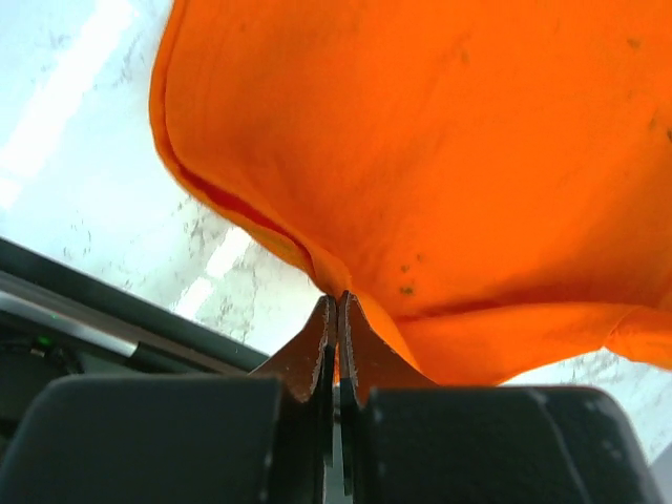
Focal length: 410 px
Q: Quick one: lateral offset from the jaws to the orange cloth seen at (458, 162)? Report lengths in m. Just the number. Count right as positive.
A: 0.084
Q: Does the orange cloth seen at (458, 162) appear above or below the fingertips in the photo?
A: above
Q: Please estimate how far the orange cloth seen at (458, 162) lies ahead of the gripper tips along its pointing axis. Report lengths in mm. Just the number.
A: 154
